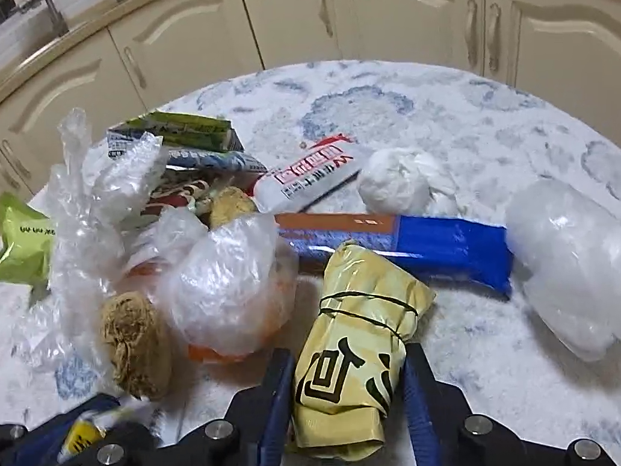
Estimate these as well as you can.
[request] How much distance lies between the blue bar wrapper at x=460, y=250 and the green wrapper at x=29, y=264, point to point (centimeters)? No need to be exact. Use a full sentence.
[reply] The straight-line distance between the blue bar wrapper at x=460, y=250 and the green wrapper at x=29, y=264 is 24cm.
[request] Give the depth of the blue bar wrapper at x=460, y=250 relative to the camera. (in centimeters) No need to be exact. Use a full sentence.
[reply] The blue bar wrapper at x=460, y=250 has a depth from the camera of 14cm.
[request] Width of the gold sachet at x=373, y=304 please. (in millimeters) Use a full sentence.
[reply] The gold sachet at x=373, y=304 is approximately 31mm in width.
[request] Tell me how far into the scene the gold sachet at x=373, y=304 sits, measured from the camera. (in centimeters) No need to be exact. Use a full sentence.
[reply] In this image, the depth of the gold sachet at x=373, y=304 is roughly 12cm.
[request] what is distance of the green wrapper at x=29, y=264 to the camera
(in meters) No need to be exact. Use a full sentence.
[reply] The distance from the camera to the green wrapper at x=29, y=264 is 0.17m.
